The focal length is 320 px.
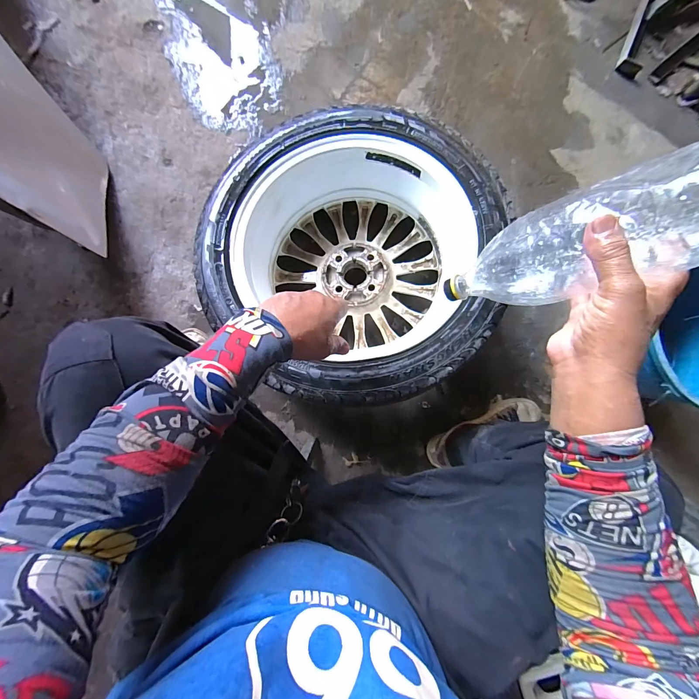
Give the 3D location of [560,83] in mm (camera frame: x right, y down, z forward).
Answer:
(623, -788, 933)

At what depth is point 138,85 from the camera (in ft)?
2.602

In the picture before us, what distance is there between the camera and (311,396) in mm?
506

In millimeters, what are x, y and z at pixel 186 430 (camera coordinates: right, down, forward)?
(-123, 61, 238)

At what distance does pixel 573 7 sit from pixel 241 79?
105.2cm

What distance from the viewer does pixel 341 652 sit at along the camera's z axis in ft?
0.732

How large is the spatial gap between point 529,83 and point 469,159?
639 millimetres

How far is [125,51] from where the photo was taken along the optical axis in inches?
31.42

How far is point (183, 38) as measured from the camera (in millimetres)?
811

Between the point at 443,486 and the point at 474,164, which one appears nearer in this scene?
the point at 443,486

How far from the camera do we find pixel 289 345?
0.282 metres

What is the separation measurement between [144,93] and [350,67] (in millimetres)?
535

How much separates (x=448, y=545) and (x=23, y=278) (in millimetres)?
1004

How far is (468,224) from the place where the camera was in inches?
22.79

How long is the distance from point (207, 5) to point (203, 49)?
141mm

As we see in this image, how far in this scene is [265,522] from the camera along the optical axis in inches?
14.65

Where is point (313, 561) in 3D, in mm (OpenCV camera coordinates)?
(-37, 215, 320)

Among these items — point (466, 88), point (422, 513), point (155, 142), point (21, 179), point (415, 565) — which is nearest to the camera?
point (415, 565)

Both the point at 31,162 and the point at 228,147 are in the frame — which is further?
the point at 228,147

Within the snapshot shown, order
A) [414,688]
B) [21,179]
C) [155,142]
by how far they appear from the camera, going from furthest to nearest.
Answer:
[155,142]
[21,179]
[414,688]

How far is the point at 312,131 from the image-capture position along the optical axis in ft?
1.976

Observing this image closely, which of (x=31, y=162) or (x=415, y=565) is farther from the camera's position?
(x=31, y=162)

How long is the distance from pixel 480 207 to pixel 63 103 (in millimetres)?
1020
